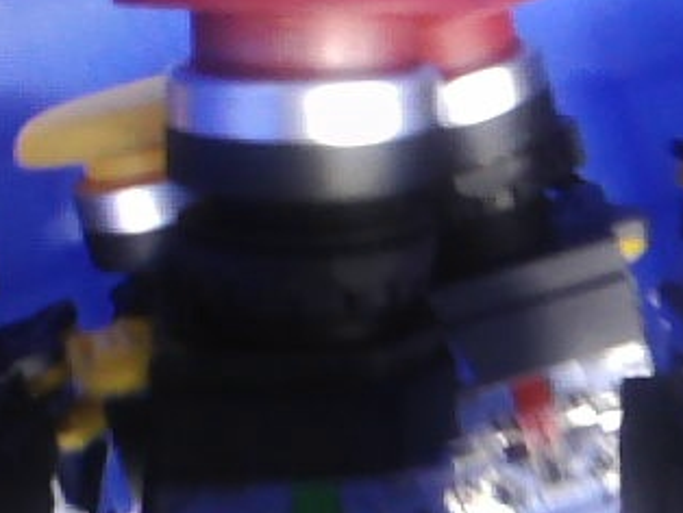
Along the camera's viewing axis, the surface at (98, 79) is 16 cm out.
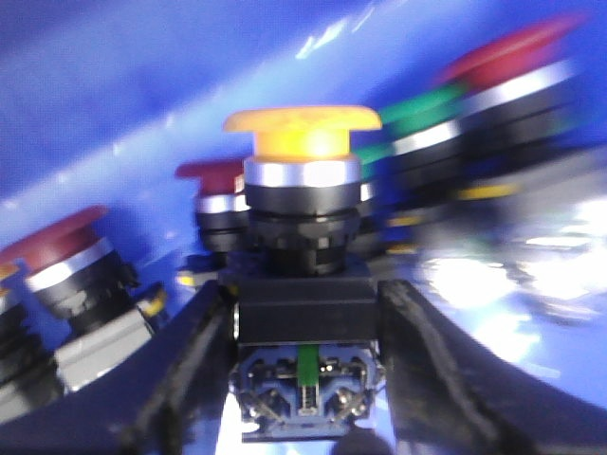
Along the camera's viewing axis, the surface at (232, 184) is 16 cm out.
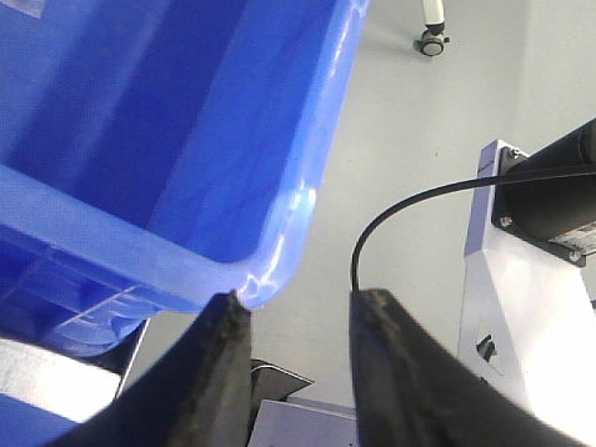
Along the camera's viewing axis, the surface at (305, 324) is 126 cm out.
